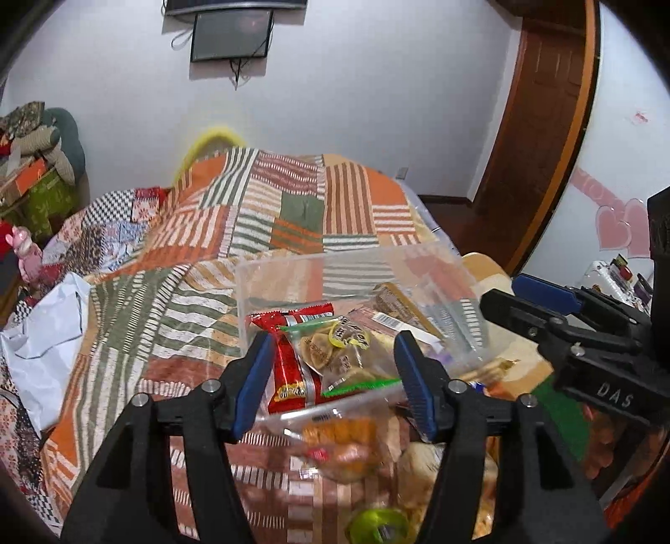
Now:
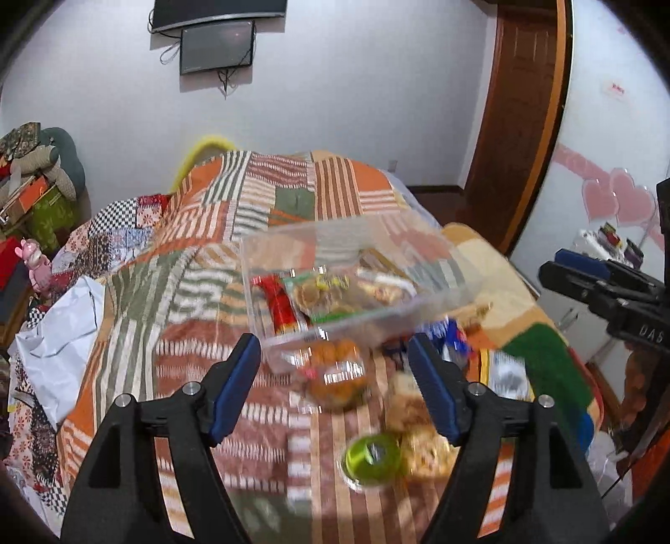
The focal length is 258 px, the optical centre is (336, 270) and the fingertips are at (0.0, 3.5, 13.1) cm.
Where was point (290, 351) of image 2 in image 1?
[295, 428]
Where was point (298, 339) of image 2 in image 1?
[306, 419]
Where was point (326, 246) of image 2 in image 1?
[336, 274]
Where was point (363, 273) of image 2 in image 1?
[381, 318]
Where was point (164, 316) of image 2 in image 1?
[148, 349]
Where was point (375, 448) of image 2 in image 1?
[386, 528]
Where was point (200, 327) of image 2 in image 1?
[188, 367]
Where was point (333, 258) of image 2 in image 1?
[343, 288]
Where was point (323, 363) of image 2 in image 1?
[333, 439]
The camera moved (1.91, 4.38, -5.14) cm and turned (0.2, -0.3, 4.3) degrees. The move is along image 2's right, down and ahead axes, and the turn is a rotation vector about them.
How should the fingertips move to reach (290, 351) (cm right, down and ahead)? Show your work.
Match in image 1: (295, 428)
Lens distortion: too large to triangulate
Depth by eye ≈ 20.2 cm
Right of the camera ≈ -3.8 cm
Down from the camera ≈ 6.7 cm
From the fingertips = (right, down, depth) - fingertips = (-3.8, 6.7, 20.2) - (0.0, 3.5, 13.1) = (-3.8, 3.2, 7.1) cm
If I closed now, would that point be between the fingertips? no
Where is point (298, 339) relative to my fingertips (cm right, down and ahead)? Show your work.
Match in image 1: (306, 419)
Lens distortion: too large to triangulate
Depth by eye ≈ 20.0 cm
Right of the camera ≈ -3.0 cm
Down from the camera ≈ 5.5 cm
From the fingertips = (right, down, depth) - fingertips = (-3.0, 5.5, 20.0) - (0.0, 3.5, 13.1) = (-3.0, 2.0, 6.9) cm
If I closed now, would that point be between the fingertips? no
